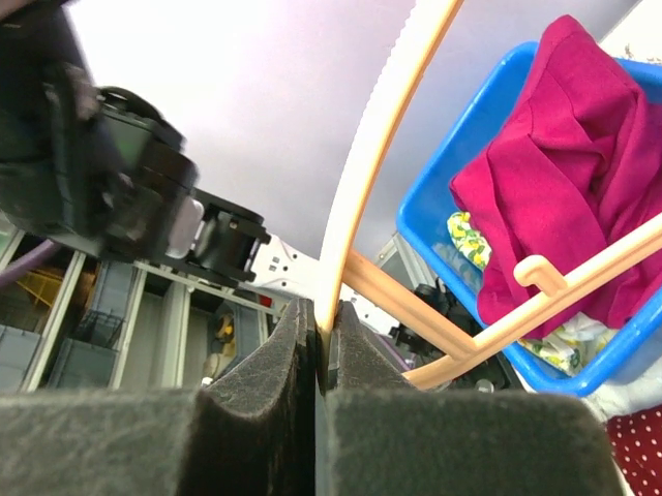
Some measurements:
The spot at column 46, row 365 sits 1.878 m from the camera.
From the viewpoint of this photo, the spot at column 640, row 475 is 0.386 m away.
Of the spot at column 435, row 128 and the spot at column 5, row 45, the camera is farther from the spot at column 435, row 128.
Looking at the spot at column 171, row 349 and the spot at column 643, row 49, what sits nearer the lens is the spot at column 643, row 49.
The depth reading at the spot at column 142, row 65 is 0.613 m.
